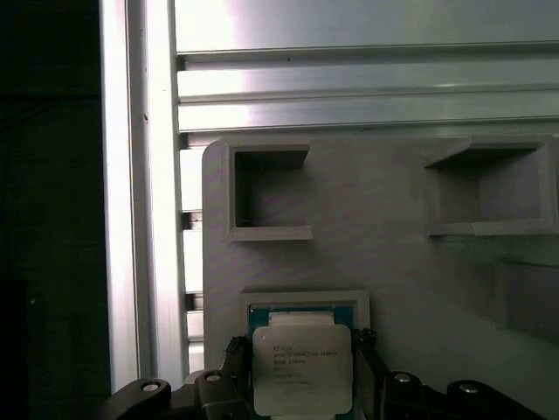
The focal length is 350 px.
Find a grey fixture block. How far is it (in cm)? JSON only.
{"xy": [493, 185], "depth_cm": 15.7}
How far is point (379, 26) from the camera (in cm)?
17.8
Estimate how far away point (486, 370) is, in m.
0.166
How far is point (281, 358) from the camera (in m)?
0.145
